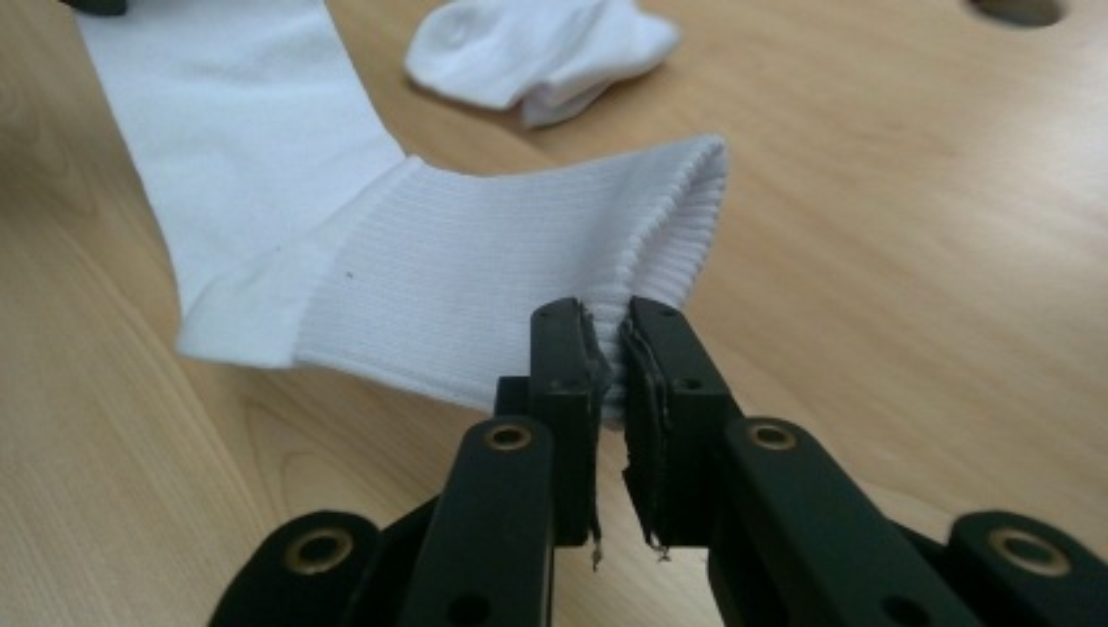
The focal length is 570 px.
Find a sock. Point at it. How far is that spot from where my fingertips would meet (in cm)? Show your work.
Where the fingertips would meet: pixel (598, 346), depth ≈ 11.2 cm
Sock: pixel (503, 53), depth ≈ 30.4 cm
Forward = object depth - fingertip depth = 30.4 - 11.2 = 19.2 cm
Right of the fingertips ≈ -3.6 cm
Down from the fingertips ≈ -14.6 cm
Total distance = √(forward² + right² + down²) = √(19.2² + (-3.6)² + (-14.6)²) = 24.4 cm
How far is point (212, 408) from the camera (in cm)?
21.0
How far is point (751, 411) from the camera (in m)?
0.196
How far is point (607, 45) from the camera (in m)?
0.263
